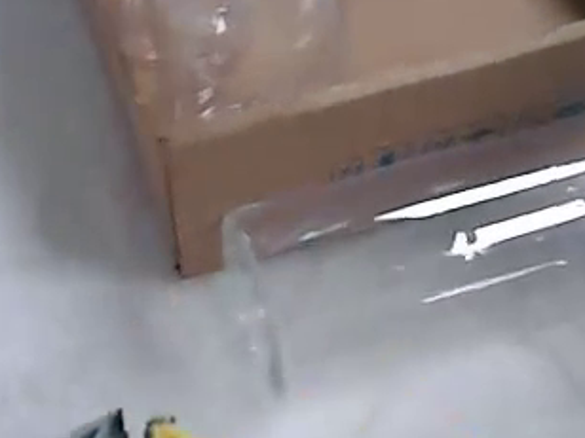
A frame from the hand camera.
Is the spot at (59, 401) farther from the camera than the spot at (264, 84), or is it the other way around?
spot at (264, 84)
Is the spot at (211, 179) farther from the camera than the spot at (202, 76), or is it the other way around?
spot at (202, 76)
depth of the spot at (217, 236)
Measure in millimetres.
199
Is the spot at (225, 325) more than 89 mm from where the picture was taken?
yes
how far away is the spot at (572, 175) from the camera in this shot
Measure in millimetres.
220
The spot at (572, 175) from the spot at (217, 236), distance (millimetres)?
89
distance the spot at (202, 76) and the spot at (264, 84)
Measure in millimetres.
17
